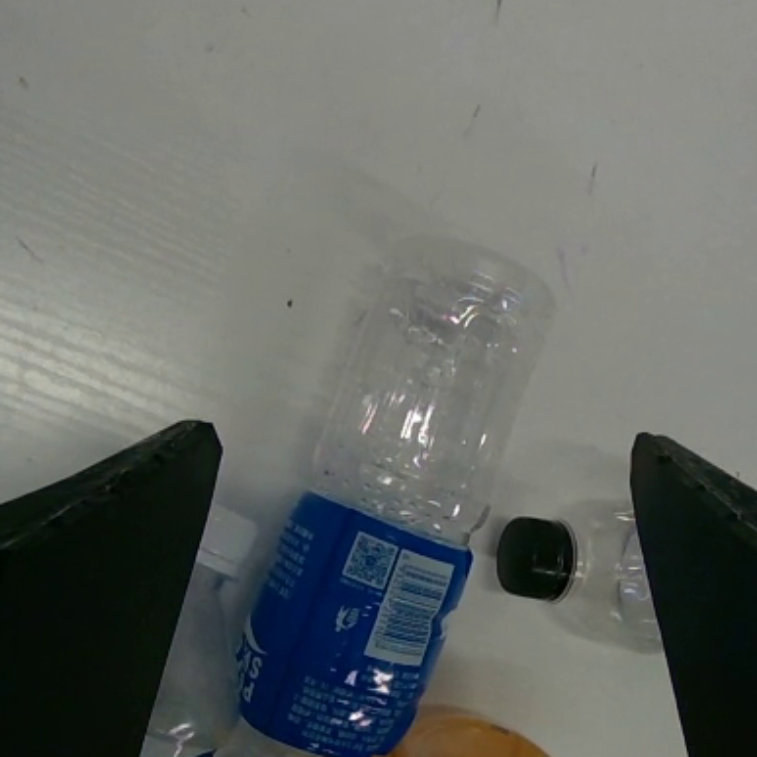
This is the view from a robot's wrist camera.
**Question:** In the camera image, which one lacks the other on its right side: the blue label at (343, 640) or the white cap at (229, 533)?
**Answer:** The blue label.

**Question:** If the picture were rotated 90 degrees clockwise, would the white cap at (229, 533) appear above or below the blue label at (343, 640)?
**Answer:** Above.

